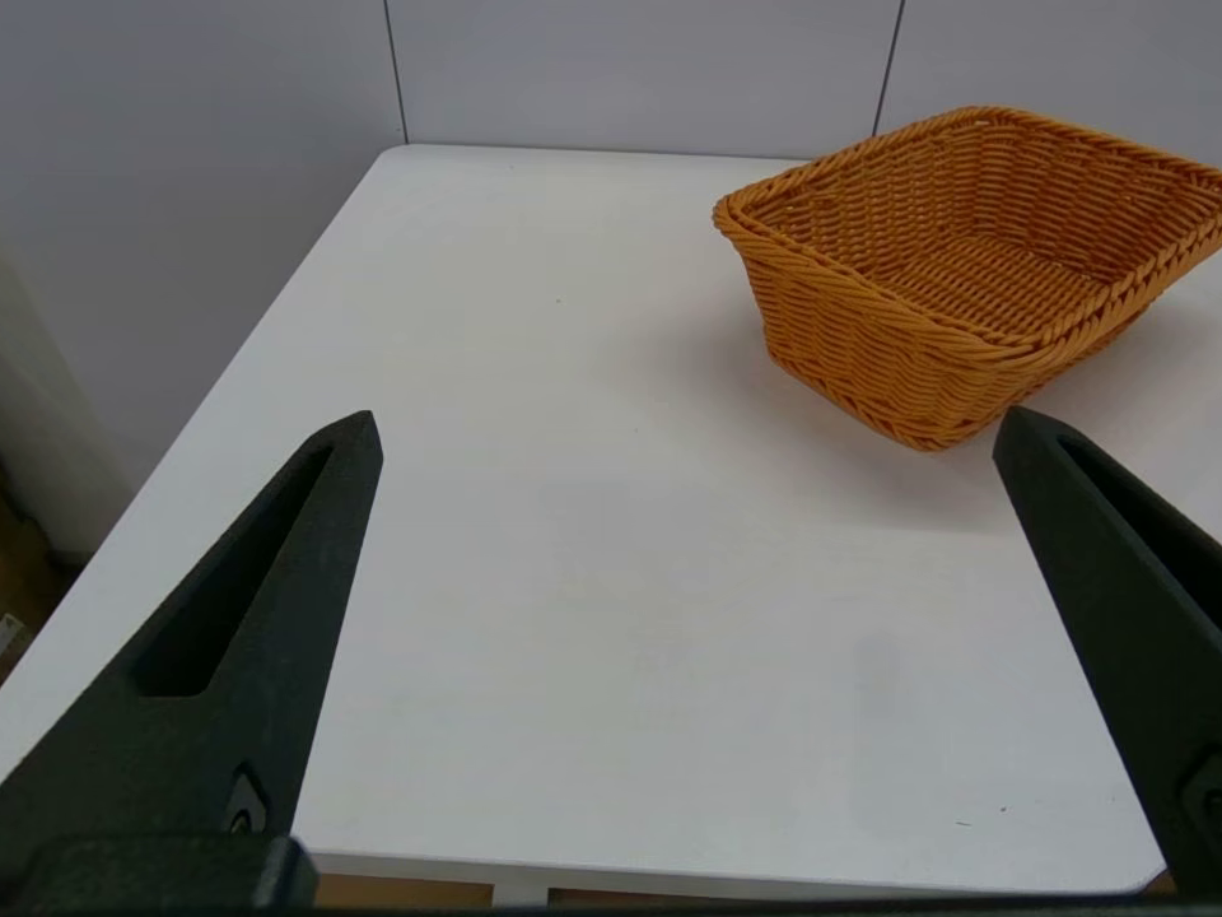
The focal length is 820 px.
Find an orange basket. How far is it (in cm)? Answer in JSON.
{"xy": [964, 250], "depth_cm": 58.9}
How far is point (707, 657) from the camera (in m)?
0.333
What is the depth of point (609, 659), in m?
0.330
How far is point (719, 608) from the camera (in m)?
0.352
